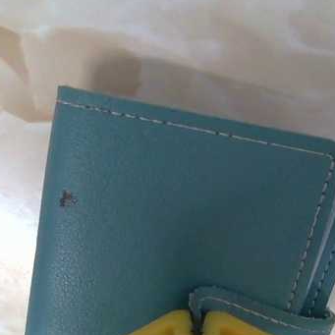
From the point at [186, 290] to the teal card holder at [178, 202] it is 2 cm.
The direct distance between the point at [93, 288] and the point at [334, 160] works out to 6 cm.
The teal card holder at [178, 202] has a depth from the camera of 9 cm.
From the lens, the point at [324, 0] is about 9 cm away.
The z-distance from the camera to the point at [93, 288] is 9 cm.
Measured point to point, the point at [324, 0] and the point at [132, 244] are 8 cm apart.
